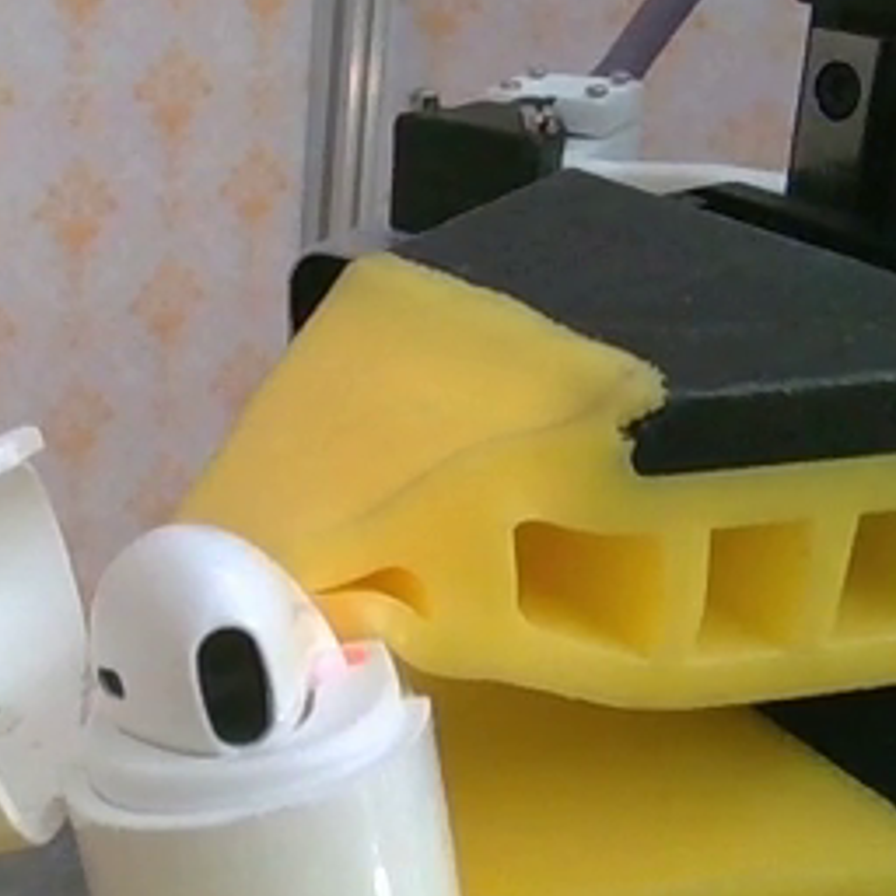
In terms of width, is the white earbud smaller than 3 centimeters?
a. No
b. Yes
b

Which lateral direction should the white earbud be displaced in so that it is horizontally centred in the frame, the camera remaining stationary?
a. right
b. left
a

